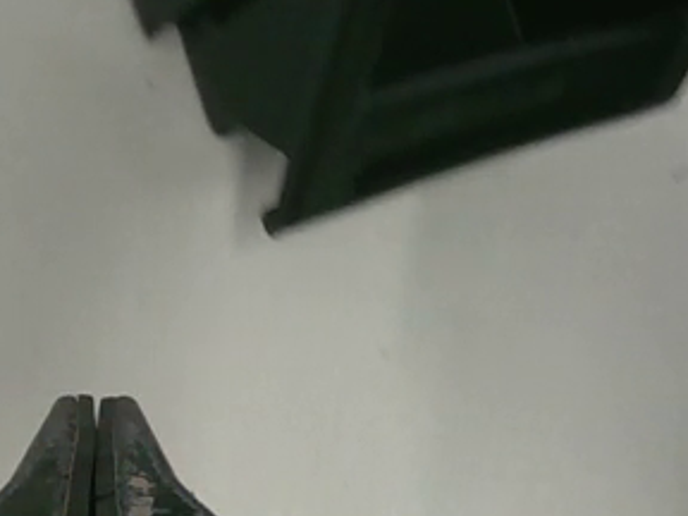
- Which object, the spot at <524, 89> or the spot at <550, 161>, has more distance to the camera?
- The spot at <550, 161>.
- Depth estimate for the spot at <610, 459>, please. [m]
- Approximately 0.288 metres.
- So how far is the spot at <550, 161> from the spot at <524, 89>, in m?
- Approximately 0.064 metres.
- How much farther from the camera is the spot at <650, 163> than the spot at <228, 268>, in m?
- Approximately 0.085 metres.
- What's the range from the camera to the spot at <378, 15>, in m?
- Approximately 0.179 metres.
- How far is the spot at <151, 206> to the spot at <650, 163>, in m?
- Approximately 0.157 metres.
